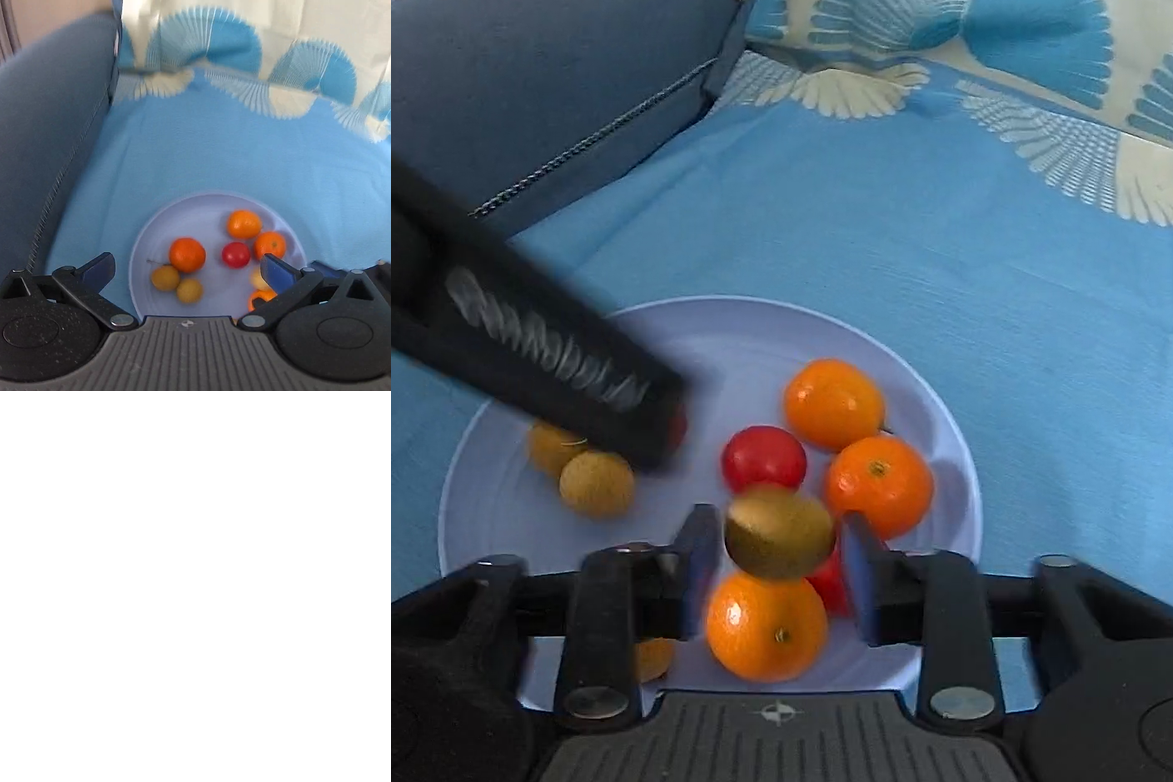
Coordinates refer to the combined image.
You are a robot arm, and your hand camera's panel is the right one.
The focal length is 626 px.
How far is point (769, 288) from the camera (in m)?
0.315
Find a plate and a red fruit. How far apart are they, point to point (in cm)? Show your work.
Plate: pixel (922, 385), depth ≈ 24.0 cm
Red fruit: pixel (765, 457), depth ≈ 22.0 cm
Offset across the image ≈ 6.6 cm
Depth offset = 24.0 - 22.0 = 2.0 cm
Distance = √(offset across the image² + depth offset²) = √(6.6² + 2.0²) = 6.9 cm
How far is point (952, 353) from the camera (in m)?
0.289
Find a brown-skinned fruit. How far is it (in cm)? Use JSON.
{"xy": [780, 534], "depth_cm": 12.5}
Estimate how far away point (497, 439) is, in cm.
22.7
